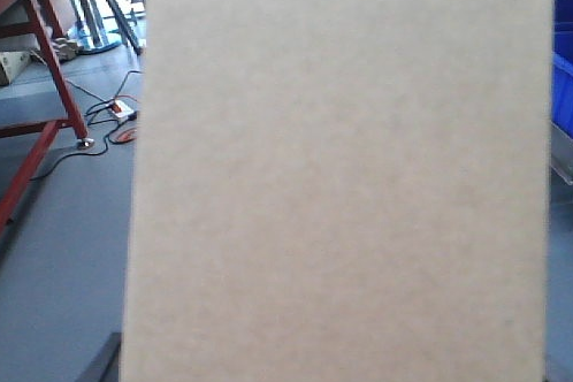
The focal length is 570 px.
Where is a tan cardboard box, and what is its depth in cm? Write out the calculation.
Pixel: (337, 243)
Endpoints: (131, 226), (547, 236)
Span in the image = sqrt((547 - 131)^2 + (236 - 226)^2) = 416 px
Real span: about 5.2 cm
Distance from the camera = focal length * real span / span in the image = 570 * 5.2 / 416 = 7.1 cm
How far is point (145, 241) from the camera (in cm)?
7.2
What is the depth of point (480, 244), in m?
0.07
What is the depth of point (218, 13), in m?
0.07
